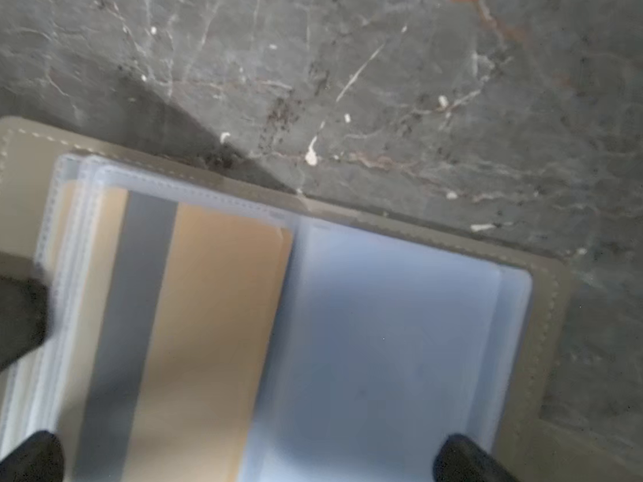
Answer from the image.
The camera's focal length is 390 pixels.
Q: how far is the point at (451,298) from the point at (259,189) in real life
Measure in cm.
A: Around 6.3 centimeters, point to point.
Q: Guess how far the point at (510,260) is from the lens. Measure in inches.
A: Approximately 4.8 inches.
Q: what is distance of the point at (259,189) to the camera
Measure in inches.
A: 4.7 inches, roughly.
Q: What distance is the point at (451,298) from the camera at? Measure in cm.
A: About 11.8 centimeters.
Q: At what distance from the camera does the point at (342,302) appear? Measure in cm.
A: About 11.3 centimeters.
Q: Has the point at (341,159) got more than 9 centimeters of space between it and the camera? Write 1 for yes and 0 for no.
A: 1
